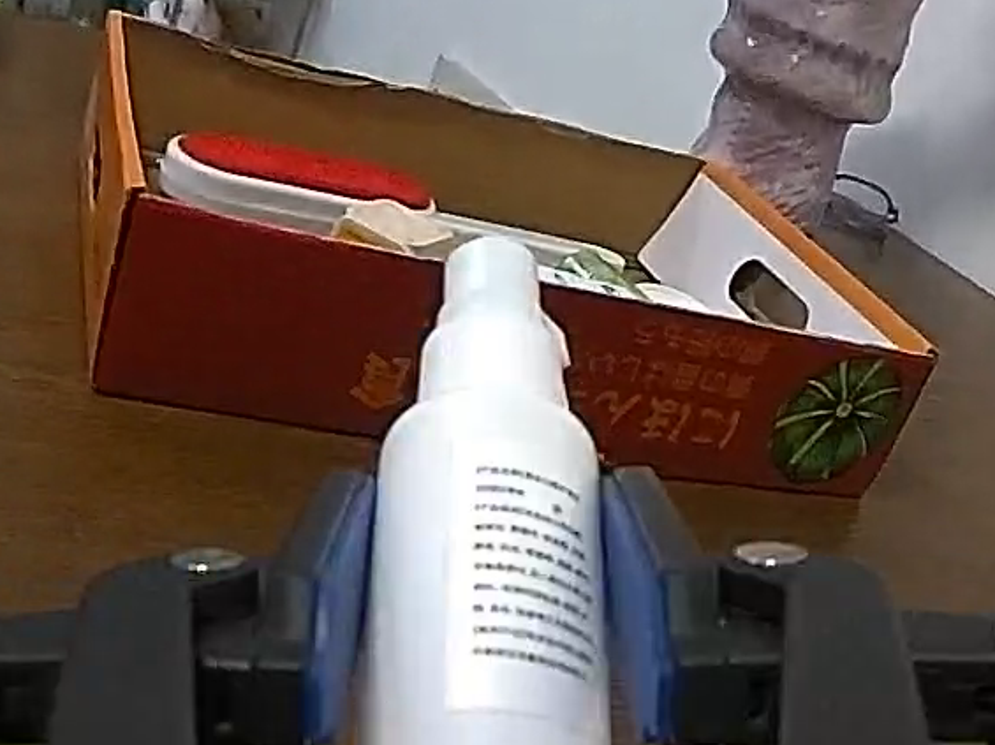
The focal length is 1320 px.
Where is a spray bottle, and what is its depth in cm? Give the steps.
Location: (488, 552)
Edges: (372, 550), (601, 550)
Apparent size = 601 - 372 = 229 px
True size ≈ 2.3 cm
Distance from the camera = focal length × true size / apparent size = 1320 × 2.3 / 229 = 13.3 cm
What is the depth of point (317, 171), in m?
0.60
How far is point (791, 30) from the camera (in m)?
0.88
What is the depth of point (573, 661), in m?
0.12
